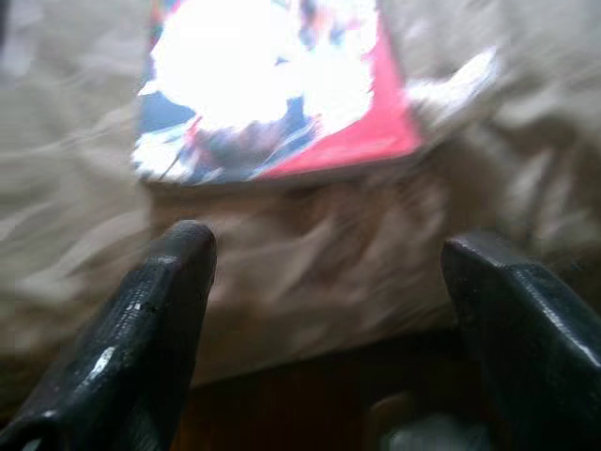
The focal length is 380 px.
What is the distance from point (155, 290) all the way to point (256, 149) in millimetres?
156

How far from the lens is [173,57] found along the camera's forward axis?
239 mm

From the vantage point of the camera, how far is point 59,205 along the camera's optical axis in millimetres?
216

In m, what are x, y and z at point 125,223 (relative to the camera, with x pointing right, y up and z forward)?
(-0.099, 0.002, 0.211)

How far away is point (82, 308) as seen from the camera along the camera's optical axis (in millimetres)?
210

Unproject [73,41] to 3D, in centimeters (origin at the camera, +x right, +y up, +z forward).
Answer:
(-15.9, 12.9, 26.0)

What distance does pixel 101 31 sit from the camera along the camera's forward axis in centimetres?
26.3

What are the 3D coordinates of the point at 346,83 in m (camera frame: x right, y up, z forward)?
(0.026, 0.086, 0.226)

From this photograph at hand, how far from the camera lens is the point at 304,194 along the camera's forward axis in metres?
0.215

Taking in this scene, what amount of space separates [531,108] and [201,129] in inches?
8.07

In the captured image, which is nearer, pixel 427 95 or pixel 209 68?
pixel 427 95

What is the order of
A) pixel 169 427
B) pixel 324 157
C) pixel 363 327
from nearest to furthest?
pixel 169 427, pixel 324 157, pixel 363 327

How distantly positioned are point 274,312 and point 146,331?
6.65 inches

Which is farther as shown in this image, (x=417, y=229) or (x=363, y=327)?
(x=363, y=327)

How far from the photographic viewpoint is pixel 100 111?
23.6cm

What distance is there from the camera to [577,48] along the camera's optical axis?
26.2 centimetres

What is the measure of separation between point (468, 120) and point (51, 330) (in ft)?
0.894

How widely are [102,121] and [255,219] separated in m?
0.117

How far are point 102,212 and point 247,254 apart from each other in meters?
0.085

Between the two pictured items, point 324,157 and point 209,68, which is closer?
point 324,157

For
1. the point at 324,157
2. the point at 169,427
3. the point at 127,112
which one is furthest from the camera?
the point at 127,112

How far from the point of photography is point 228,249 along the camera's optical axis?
8.37 inches

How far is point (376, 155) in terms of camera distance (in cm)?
20.6
